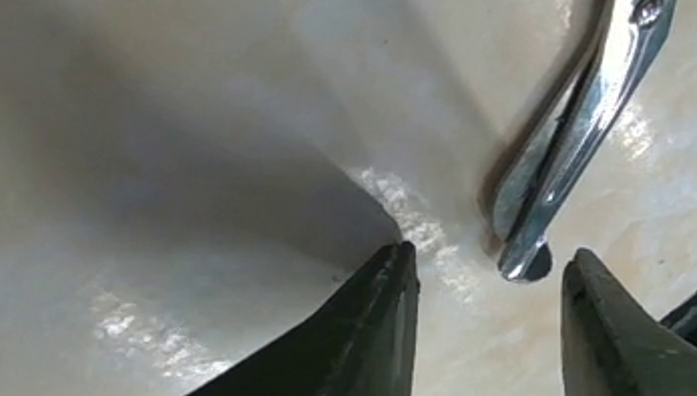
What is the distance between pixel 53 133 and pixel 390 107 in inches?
1.85

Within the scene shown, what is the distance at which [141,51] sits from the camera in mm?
111

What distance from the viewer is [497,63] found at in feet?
0.443

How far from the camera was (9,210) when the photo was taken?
11.7 cm

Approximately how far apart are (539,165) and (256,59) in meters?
0.058

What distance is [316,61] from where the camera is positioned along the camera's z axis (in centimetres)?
12.2

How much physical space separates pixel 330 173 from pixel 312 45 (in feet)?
0.075

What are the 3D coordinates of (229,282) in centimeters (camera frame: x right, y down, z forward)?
(-1.8, 1.3, 14.0)

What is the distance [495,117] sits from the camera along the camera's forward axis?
0.465 ft

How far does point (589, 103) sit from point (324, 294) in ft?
0.182

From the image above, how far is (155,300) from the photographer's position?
136 millimetres

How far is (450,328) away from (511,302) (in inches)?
0.54

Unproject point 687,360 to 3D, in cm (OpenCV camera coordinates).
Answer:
(3.7, 1.8, 9.2)

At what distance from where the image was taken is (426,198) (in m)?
0.146

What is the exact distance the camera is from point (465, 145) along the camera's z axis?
0.469 feet

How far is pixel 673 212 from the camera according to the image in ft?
0.588

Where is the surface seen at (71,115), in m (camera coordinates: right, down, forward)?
(-0.033, -0.010, 0.112)
